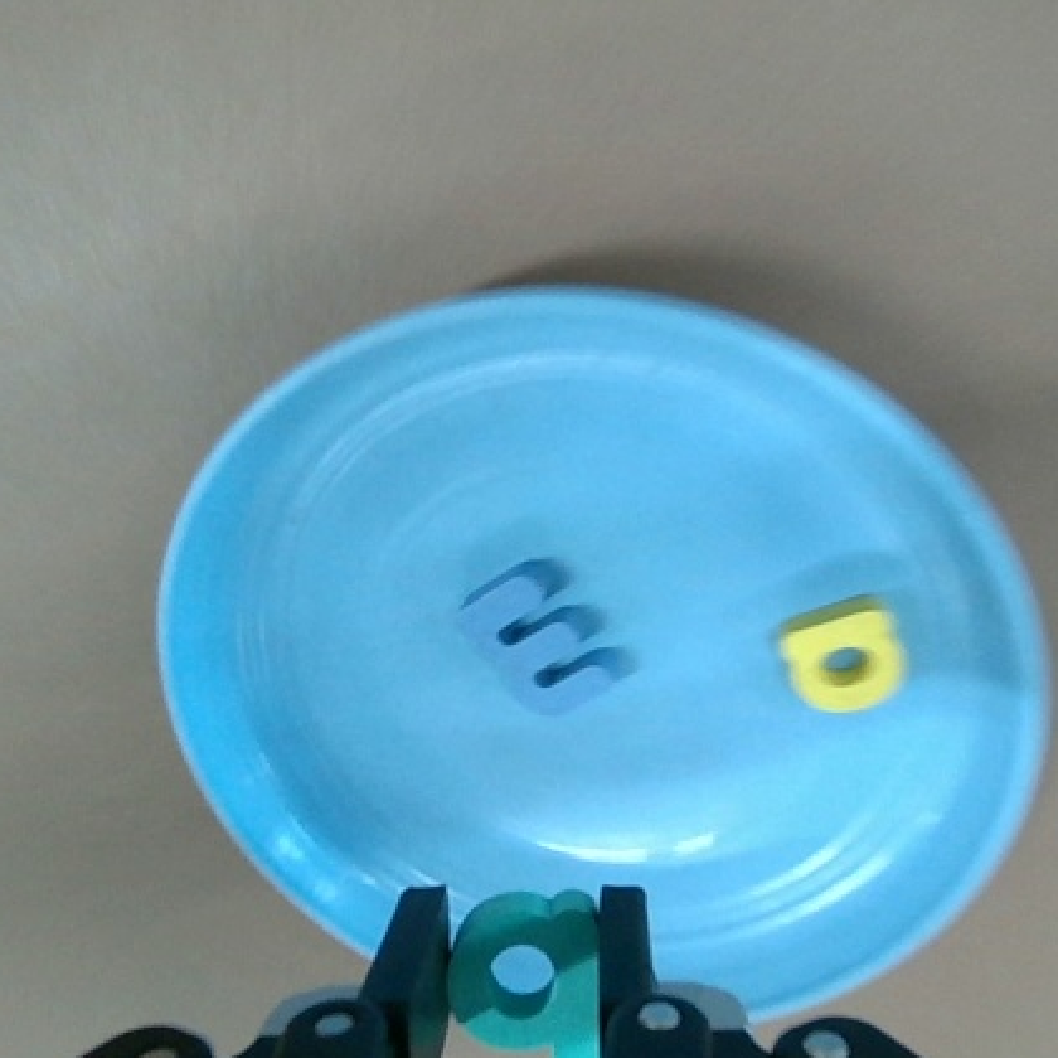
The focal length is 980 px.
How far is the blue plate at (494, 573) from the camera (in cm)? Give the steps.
True size: about 19.2 cm
Edges: (167, 567), (1047, 713)
Apparent size = sqrt((1047 - 167)^2 + (713 - 567)^2) = 892 px
Distance = focal length * true size / apparent size = 980 * 19.2 / 892 = 21.1 cm
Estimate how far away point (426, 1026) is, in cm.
13.8
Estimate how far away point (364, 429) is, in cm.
21.1
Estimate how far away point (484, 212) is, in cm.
19.4
